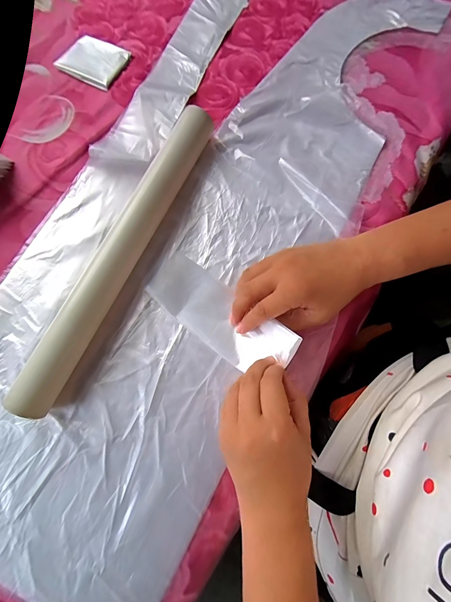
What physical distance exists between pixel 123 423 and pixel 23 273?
0.651 ft

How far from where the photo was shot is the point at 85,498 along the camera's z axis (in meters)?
0.263

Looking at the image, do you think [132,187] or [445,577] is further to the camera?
[132,187]

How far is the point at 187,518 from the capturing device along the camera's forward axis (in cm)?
25.9

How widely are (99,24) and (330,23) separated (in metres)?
0.317

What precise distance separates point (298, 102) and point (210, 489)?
44.5 cm

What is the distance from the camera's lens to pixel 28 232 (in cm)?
32.5

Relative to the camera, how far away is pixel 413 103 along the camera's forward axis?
0.347 metres

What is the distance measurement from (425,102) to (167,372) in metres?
0.450

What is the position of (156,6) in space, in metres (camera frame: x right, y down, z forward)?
(-0.097, -0.409, 0.388)

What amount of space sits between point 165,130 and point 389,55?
310mm

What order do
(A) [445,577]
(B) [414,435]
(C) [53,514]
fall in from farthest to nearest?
1. (C) [53,514]
2. (B) [414,435]
3. (A) [445,577]

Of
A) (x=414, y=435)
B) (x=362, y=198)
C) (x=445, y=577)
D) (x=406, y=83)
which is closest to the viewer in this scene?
(x=445, y=577)

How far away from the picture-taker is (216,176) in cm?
32.9

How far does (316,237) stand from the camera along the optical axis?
1.018 feet

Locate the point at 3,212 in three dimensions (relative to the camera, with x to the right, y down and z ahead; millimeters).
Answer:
(-262, -105, 329)

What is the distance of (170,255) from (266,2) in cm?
38.9

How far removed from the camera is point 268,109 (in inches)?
13.69

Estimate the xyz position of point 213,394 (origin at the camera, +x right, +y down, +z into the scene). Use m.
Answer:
(-0.012, 0.094, 0.280)

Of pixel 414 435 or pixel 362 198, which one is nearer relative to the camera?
pixel 414 435

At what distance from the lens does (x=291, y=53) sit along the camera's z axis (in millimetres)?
361

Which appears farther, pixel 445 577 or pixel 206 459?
pixel 206 459

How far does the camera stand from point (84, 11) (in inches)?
15.36
